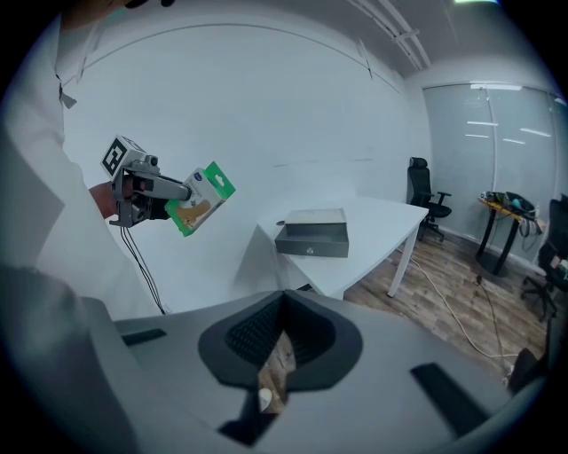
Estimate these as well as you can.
[request] So how far away from us is the spot at (406, 235) in this picture?
[reply] Looks like 0.430 m.
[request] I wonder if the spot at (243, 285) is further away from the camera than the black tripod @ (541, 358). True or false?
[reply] I don't see a black tripod.
